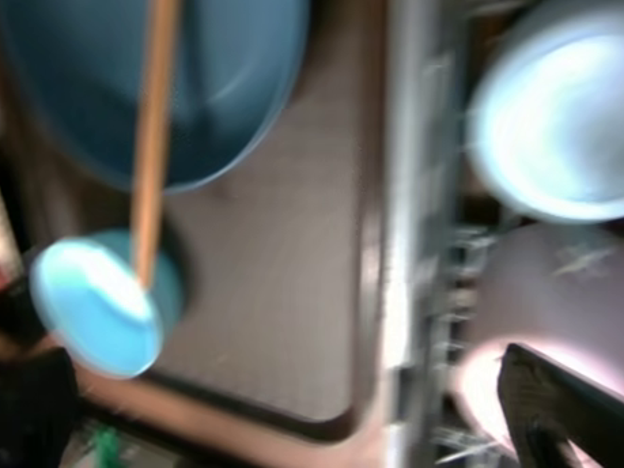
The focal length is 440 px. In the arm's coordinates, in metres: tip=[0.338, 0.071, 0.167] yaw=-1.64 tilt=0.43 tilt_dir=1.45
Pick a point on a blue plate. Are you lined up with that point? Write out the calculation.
Blue plate: at (71, 19)
Spot straight below the gripper: (411, 170)
Gap right in the picture ≈ -0.225 m
Gap up in the picture ≈ 0.078 m
Picture right, in the arm's axes = (cos(yaw), sin(yaw)) = (cos(-1.64), sin(-1.64)) = (-0.069, -0.998)
Picture up, in the arm's axes = (-sin(yaw), cos(yaw)) = (0.998, -0.069)
Move = gap right × picture right + gap up × picture up = -0.225 × (-0.069, -0.998) + 0.078 × (0.998, -0.069) = (0.093, 0.219) m
Goal = tip + move = (0.338, 0.071) + (0.093, 0.219) = (0.431, 0.290) m
Length of the move = √(0.093² + 0.219²) = 0.238 m
Lined up (within 0.02 m)? 0.238 ≥ 0.02, so no
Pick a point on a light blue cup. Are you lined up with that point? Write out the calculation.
Light blue cup: at (110, 320)
Spot straight below the gripper: (411, 170)
Gap right in the picture ≈ -0.239 m
Gap up in the picture ≈ -0.166 m
Picture right, in the arm's axes = (cos(yaw), sin(yaw)) = (cos(-1.64), sin(-1.64)) = (-0.069, -0.998)
Picture up, in the arm's axes = (-sin(yaw), cos(yaw)) = (0.998, -0.069)
Move = gap right × picture right + gap up × picture up = -0.239 × (-0.069, -0.998) + (-0.166) × (0.998, -0.069) = (-0.149, 0.250) m
Goal = tip + move = (0.338, 0.071) + (-0.149, 0.250) = (0.189, 0.321) m
Length of the move = √((-0.149)² + 0.250²) = 0.291 m
Lined up (within 0.02 m)? 0.291 ≥ 0.02, so no
